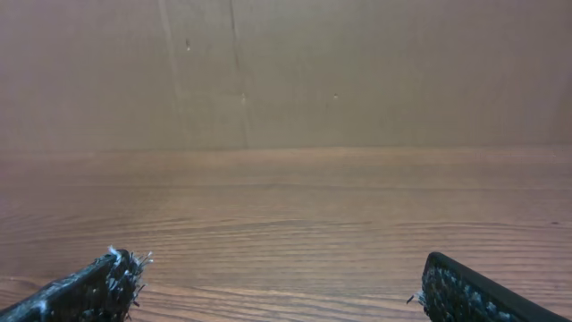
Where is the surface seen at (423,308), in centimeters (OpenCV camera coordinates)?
(13.4, 14.2, 27.5)

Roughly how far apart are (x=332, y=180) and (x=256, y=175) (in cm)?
13.8

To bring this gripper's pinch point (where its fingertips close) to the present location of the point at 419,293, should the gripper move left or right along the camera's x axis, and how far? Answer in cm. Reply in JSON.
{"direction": "right", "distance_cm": 13.7}

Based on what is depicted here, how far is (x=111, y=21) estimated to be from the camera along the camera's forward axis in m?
0.583

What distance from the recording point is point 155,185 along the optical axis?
53.1 centimetres

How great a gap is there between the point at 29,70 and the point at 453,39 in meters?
0.883

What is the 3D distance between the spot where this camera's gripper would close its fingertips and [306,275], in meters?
0.245

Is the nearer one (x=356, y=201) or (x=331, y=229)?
(x=331, y=229)

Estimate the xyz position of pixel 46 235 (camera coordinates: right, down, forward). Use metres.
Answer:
(-0.344, 0.110, 0.418)

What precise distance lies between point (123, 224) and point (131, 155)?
0.941 feet

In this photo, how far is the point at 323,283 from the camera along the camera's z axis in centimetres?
31.0

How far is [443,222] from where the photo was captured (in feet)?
1.260

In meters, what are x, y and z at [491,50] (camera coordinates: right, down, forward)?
(0.372, -0.196, 0.515)

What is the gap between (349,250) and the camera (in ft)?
1.149

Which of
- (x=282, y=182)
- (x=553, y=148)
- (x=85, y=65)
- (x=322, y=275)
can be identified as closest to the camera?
(x=322, y=275)

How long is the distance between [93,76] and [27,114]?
21.8 cm

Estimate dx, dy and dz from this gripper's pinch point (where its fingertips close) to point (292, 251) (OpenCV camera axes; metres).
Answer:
(0.011, 0.078, 0.261)

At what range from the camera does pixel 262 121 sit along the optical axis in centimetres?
62.8

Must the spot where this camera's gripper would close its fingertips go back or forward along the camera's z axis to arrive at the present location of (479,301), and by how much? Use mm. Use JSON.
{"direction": "back", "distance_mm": 26}

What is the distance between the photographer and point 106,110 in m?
0.662

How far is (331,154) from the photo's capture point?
1.960 ft

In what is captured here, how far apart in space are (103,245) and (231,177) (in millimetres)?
225

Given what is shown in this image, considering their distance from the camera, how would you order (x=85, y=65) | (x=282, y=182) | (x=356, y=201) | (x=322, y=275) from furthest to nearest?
(x=85, y=65) → (x=282, y=182) → (x=356, y=201) → (x=322, y=275)

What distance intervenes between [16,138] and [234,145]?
0.561 m

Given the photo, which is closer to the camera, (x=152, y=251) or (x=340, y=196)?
(x=152, y=251)

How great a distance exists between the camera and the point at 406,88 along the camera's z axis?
561 mm

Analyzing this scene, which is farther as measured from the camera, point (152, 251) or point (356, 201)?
point (356, 201)
